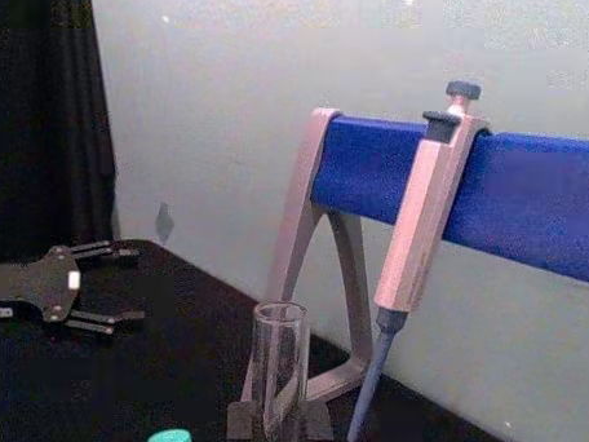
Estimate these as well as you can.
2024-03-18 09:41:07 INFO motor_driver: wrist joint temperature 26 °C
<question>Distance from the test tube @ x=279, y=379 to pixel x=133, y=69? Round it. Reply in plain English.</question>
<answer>84 centimetres</answer>
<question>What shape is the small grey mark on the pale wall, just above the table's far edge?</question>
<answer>A diamond</answer>
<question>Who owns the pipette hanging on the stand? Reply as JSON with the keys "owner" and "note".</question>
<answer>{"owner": null, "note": "The photo can't show who owns the pipette."}</answer>
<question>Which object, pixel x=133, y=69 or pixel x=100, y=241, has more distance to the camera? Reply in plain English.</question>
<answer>It would be pixel x=100, y=241.</answer>
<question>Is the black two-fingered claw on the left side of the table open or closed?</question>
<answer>Open</answer>
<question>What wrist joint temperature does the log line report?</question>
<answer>26 °C</answer>
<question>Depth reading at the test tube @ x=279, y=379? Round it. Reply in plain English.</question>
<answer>Close to 14 centimetres.</answer>
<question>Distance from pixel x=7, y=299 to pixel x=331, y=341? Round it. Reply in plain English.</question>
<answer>~35 centimetres</answer>
